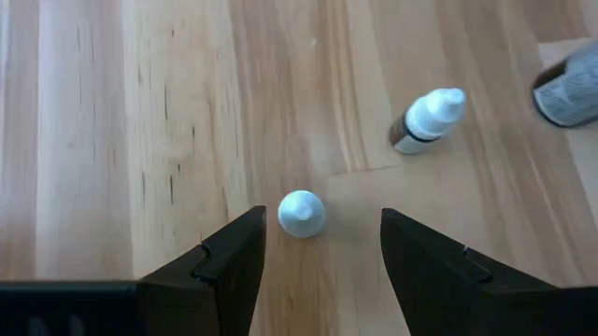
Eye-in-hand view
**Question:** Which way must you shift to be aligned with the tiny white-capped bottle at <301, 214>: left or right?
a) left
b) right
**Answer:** a

